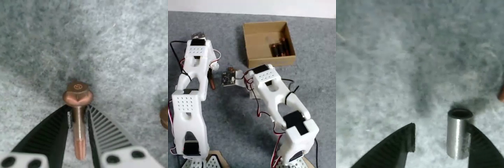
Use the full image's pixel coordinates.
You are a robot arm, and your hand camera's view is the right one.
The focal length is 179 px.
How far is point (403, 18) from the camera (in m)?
0.11
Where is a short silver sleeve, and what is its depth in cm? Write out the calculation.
Pixel: (458, 134)
Edges: (456, 159), (460, 108)
Apparent span = sqrt((460 - 456)^2 + (159 - 108)^2) = 51 px
Actual span: about 3.7 cm
Distance = focal length * actual span / apparent span = 179 * 3.7 / 51 = 13.0 cm
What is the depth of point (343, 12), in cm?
10.3
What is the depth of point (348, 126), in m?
0.13
